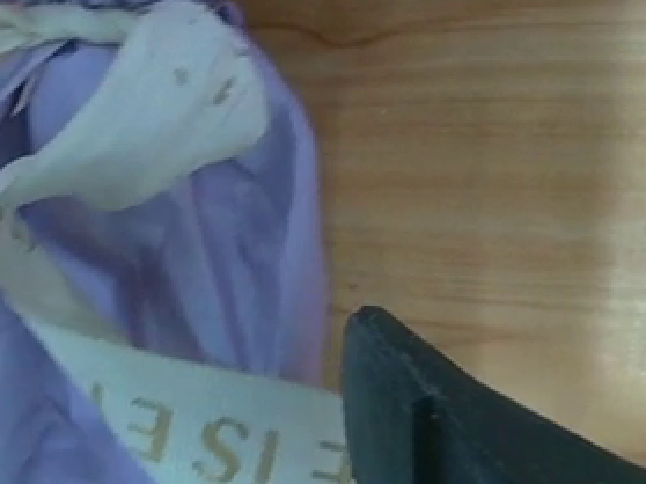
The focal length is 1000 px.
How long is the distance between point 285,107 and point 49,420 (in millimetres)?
84

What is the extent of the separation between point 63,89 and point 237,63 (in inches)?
1.44

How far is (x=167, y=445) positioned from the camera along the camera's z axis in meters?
0.15

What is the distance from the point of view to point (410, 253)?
0.700ft

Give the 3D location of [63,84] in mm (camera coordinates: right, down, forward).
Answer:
(-42, -26, 157)

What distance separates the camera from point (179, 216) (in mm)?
151

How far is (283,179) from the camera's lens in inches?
6.18

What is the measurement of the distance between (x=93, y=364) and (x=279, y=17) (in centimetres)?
9.4

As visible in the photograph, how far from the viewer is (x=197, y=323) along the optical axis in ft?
0.50

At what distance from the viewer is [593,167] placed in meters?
0.20

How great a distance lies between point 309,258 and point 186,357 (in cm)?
2.5

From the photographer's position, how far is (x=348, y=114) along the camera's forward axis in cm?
21.2

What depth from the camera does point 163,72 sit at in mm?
129

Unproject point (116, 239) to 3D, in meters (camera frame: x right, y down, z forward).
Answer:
(-0.033, 0.000, 0.155)

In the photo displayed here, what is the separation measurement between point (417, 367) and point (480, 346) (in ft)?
0.34

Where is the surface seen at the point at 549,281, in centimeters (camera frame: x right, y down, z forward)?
(4.4, 0.8, 20.8)

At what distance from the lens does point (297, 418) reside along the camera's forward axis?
0.495 ft
